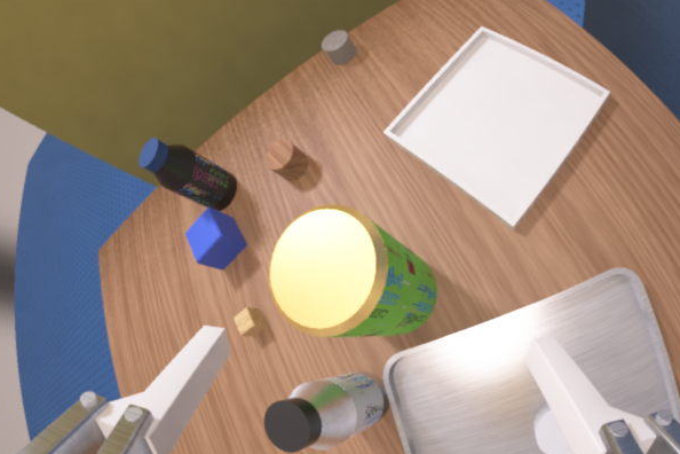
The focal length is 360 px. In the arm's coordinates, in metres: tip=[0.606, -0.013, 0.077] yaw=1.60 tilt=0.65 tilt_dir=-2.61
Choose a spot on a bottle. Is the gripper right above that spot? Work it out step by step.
Bottle: at (326, 412)
Where the gripper would land if lowered straight down: (454, 339)
Error right in the picture ≈ -0.058 m
Error up in the picture ≈ -0.042 m
Picture right, in the arm's axes = (cos(yaw), sin(yaw)) = (cos(1.60), sin(1.60)) = (-0.029, 1.000)
Picture up, in the arm's axes = (-sin(yaw), cos(yaw)) = (-1.000, -0.029)
Move = error right × picture right + error up × picture up = -0.058 × (-0.029, 1.000) + (-0.042) × (-1.000, -0.029) = (0.044, -0.057) m
Goal = tip + move = (0.606, -0.013) + (0.044, -0.057) = (0.650, -0.070) m
Length of the move = √(0.044² + (-0.057)²) = 0.072 m
Lined up (within 0.02 m)? 0.072 ≥ 0.02, so no
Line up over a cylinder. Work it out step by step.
Cylinder: at (551, 435)
Where the gripper would land if lowered straight down: (454, 339)
Error right in the picture ≈ 0.068 m
Error up in the picture ≈ -0.065 m
Picture right, in the arm's axes = (cos(yaw), sin(yaw)) = (cos(1.60), sin(1.60)) = (-0.029, 1.000)
Picture up, in the arm's axes = (-sin(yaw), cos(yaw)) = (-1.000, -0.029)
Move = error right × picture right + error up × picture up = 0.068 × (-0.029, 1.000) + (-0.065) × (-1.000, -0.029) = (0.063, 0.070) m
Goal = tip + move = (0.606, -0.013) + (0.063, 0.070) = (0.669, 0.057) m
Length of the move = √(0.063² + 0.070²) = 0.094 m
Lined up already (within 0.02 m)? 0.094 ≥ 0.02, so no
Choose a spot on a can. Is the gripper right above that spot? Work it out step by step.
Can: at (348, 276)
Where the gripper would land if lowered straight down: (454, 339)
Error right in the picture ≈ -0.031 m
Error up in the picture ≈ 0.031 m
Picture right, in the arm's axes = (cos(yaw), sin(yaw)) = (cos(1.60), sin(1.60)) = (-0.029, 1.000)
Picture up, in the arm's axes = (-sin(yaw), cos(yaw)) = (-1.000, -0.029)
Move = error right × picture right + error up × picture up = -0.031 × (-0.029, 1.000) + 0.031 × (-1.000, -0.029) = (-0.030, -0.032) m
Goal = tip + move = (0.606, -0.013) + (-0.030, -0.032) = (0.576, -0.045) m
Length of the move = √((-0.030)² + (-0.032)²) = 0.044 m
Lined up (within 0.02 m)? 0.044 ≥ 0.02, so no
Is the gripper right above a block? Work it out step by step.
Block: at (215, 239)
Where the gripper would land if lowered straight down: (454, 339)
Error right in the picture ≈ -0.209 m
Error up in the picture ≈ 0.077 m
Picture right, in the arm's axes = (cos(yaw), sin(yaw)) = (cos(1.60), sin(1.60)) = (-0.029, 1.000)
Picture up, in the arm's axes = (-sin(yaw), cos(yaw)) = (-1.000, -0.029)
Move = error right × picture right + error up × picture up = -0.209 × (-0.029, 1.000) + 0.077 × (-1.000, -0.029) = (-0.071, -0.211) m
Goal = tip + move = (0.606, -0.013) + (-0.071, -0.211) = (0.535, -0.224) m
Length of the move = √((-0.071)² + (-0.211)²) = 0.223 m
Lined up (within 0.02 m)? 0.223 ≥ 0.02, so no
